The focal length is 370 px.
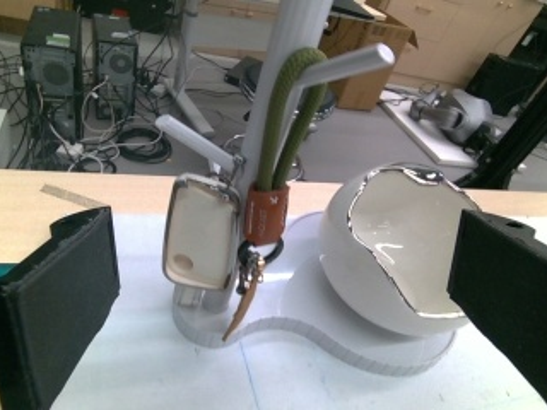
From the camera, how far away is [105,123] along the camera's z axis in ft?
5.001

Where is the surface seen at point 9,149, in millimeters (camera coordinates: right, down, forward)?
(-902, -190, 1197)

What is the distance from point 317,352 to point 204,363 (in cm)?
8.6

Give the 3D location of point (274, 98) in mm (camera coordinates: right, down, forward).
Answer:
(0, -44, 154)

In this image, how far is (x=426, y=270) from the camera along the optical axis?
1.090 feet

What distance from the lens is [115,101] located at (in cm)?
151.3

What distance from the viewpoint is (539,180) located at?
7.984 ft

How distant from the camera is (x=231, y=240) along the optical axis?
20.2 centimetres

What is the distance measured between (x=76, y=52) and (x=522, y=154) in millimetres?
1616

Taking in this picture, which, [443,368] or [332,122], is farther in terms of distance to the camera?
[332,122]

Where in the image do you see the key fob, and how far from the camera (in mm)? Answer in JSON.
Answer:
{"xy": [200, 233], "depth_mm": 198}

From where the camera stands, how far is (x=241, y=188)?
0.627 ft

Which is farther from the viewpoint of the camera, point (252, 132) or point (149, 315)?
point (149, 315)

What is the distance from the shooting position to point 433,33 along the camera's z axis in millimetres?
2898

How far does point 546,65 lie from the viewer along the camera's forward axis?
3384 mm

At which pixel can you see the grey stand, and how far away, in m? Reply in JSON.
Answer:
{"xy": [286, 52], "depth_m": 0.150}

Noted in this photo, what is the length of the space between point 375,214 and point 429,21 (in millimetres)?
3041

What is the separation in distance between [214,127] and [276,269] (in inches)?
60.72

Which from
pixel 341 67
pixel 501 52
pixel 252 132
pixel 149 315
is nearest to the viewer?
pixel 341 67
